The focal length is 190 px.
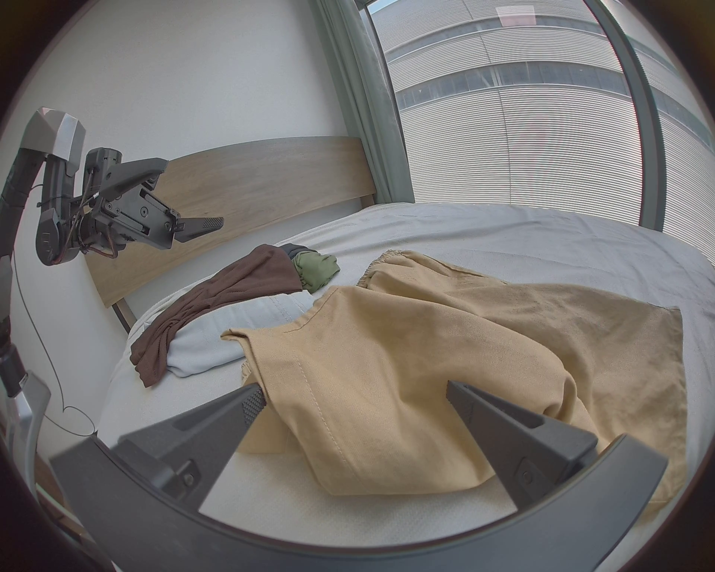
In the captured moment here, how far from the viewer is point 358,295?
172 millimetres

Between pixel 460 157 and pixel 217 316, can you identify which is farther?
pixel 460 157

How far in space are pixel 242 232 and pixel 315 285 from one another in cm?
59.0

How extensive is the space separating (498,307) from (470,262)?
0.20 meters

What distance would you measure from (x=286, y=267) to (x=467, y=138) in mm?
1084

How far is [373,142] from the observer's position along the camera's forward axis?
991 millimetres

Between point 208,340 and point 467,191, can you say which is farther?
point 467,191

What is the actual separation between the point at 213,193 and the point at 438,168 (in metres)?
1.12

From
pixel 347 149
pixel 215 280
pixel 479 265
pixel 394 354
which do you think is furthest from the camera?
pixel 347 149

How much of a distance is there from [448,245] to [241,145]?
0.91 metres

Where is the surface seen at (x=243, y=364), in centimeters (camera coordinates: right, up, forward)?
(-14.0, -9.5, 20.7)

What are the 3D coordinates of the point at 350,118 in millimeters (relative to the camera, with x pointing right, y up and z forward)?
(-45, 1080, 1004)

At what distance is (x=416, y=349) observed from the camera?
0.379ft

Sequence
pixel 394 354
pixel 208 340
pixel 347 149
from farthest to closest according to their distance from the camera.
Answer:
pixel 347 149 → pixel 208 340 → pixel 394 354

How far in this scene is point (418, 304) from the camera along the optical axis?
13.3 centimetres

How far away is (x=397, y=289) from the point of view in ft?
0.64

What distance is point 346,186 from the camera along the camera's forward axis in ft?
3.42

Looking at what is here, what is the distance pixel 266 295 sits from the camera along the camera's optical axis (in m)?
0.31

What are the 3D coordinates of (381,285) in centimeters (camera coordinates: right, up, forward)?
(2.6, 0.2, 20.7)

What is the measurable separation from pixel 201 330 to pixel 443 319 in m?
0.33

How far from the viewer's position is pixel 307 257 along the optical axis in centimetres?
39.0

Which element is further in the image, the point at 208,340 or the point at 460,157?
the point at 460,157

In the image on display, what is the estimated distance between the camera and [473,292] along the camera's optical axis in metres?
0.17
